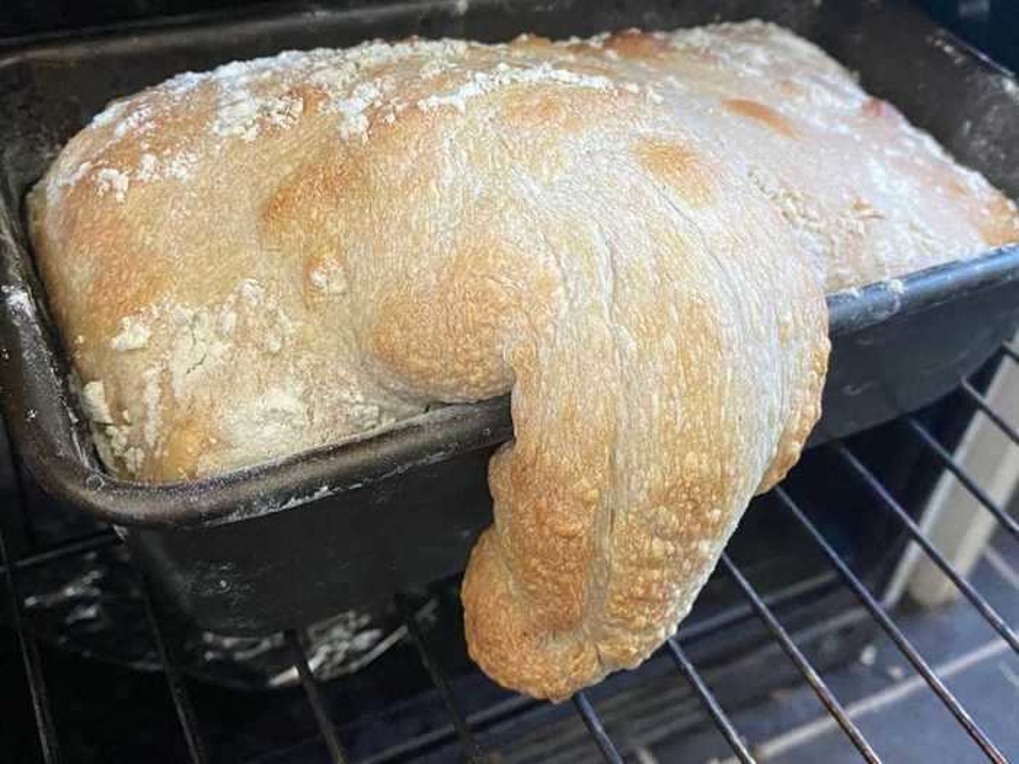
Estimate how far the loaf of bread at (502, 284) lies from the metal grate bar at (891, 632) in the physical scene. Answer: I'd say 0.14m.
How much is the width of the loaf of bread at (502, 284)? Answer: I'd estimate 0.14m.
